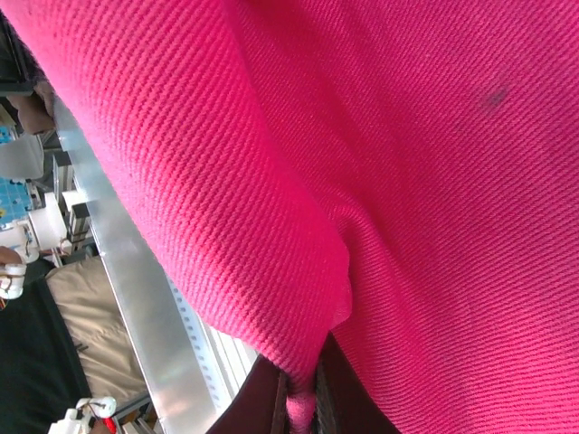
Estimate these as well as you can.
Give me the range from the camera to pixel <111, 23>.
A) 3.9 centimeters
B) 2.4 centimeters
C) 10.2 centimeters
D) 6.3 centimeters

D

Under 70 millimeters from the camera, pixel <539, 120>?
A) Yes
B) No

B

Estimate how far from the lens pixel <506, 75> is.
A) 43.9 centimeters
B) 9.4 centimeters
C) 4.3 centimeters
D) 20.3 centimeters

B

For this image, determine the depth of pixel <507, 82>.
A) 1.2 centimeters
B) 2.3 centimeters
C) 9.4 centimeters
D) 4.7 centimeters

C

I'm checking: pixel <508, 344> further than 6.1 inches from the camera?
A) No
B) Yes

A

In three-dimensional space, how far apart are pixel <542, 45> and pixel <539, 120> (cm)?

1.8 centimeters.

